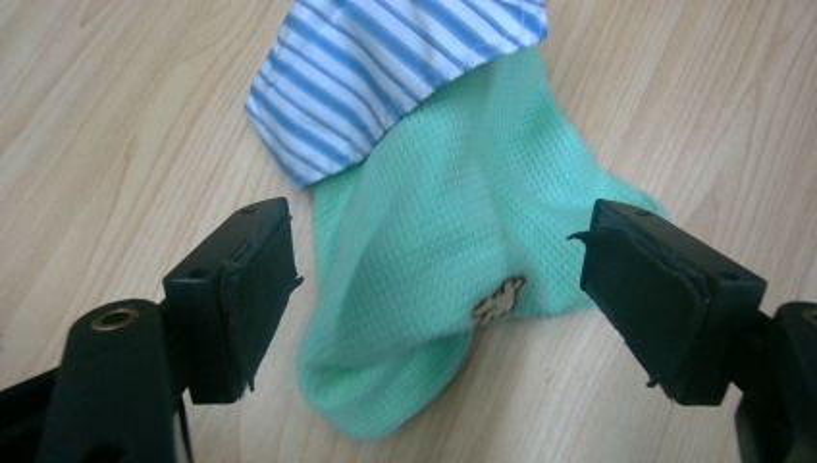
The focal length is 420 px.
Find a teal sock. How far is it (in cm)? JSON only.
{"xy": [446, 218], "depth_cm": 12.4}
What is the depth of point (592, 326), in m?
0.154
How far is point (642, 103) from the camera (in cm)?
17.2
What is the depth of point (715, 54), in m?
0.174
